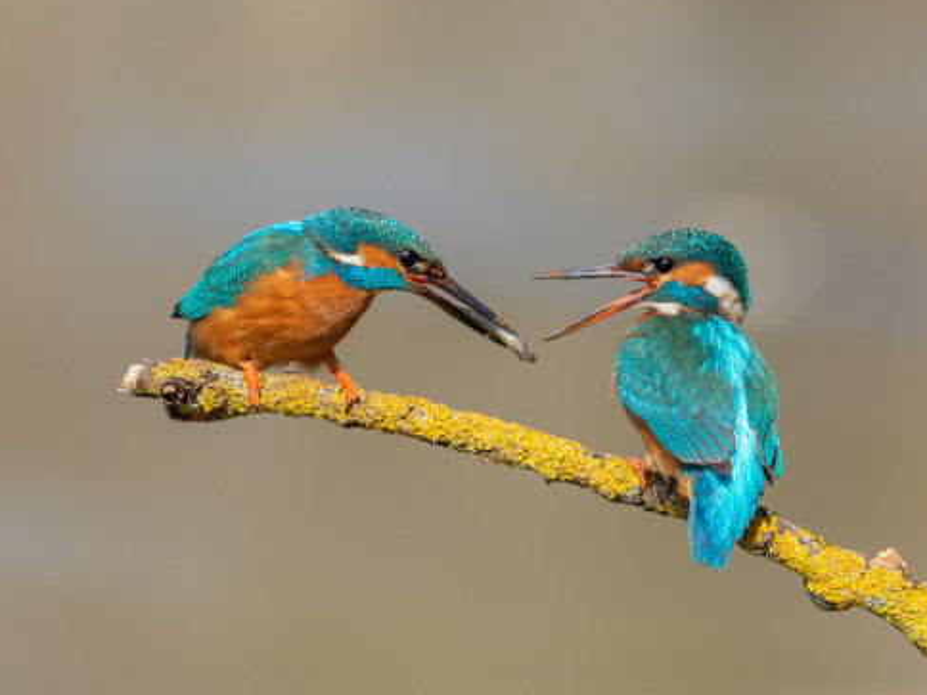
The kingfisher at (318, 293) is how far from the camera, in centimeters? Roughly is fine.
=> Estimated at 58 centimeters.
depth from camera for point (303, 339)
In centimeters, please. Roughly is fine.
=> Somewhere near 58 centimeters.
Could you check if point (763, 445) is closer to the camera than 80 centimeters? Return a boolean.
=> true
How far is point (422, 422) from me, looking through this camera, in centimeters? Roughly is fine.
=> The camera is 48 centimeters from point (422, 422).
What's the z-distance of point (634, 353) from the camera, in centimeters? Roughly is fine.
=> Roughly 55 centimeters.
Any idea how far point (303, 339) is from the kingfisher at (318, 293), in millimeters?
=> Approximately 15 millimeters.
